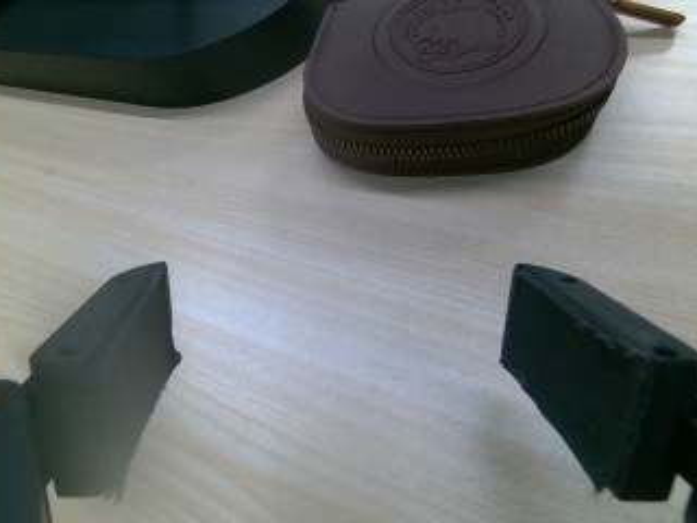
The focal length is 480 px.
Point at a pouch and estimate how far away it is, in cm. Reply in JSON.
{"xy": [471, 75], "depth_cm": 15.9}
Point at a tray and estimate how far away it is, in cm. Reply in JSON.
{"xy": [129, 70], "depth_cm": 22.3}
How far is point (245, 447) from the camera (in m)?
0.141
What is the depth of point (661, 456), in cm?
6.5
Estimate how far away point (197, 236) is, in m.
0.189
